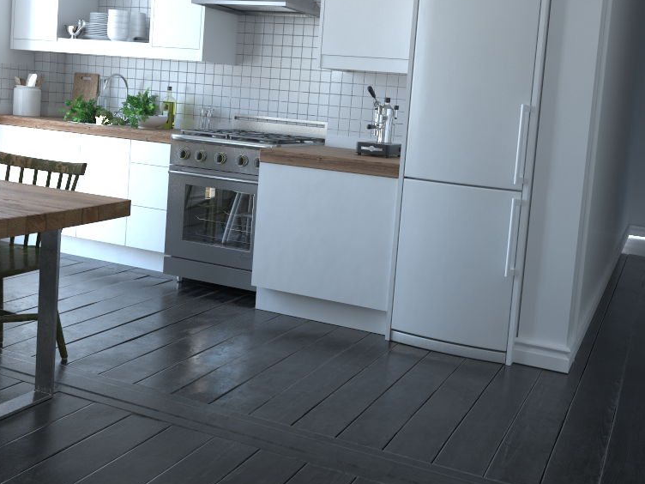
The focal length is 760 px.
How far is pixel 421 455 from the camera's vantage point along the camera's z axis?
8.55ft

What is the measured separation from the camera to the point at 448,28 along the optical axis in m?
3.42

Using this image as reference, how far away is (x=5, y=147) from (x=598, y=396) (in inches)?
160

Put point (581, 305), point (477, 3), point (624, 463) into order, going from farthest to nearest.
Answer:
1. point (581, 305)
2. point (477, 3)
3. point (624, 463)

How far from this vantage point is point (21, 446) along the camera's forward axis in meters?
2.51

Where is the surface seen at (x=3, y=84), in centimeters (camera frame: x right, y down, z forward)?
(-220, -109, 527)

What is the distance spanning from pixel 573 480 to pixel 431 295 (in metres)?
1.28

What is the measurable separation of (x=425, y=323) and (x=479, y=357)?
0.97 ft

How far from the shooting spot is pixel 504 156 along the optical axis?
11.2 feet

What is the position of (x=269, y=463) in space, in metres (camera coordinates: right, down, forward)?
(-0.16, 0.70, 2.49)

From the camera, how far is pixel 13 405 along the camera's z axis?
2.77m

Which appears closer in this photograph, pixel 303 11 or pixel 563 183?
pixel 563 183

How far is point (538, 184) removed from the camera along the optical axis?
3.43 meters

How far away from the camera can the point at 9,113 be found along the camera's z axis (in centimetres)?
534

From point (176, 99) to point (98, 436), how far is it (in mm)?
3025

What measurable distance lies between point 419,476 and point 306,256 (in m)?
1.67

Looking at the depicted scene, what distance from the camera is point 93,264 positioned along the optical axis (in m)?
4.92

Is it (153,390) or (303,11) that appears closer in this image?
(153,390)

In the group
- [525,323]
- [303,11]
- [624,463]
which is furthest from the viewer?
[303,11]

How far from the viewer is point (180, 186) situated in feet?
14.6

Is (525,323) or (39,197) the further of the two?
(525,323)

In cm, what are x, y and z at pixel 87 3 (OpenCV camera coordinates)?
(-165, -167, 523)

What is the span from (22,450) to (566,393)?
2110mm
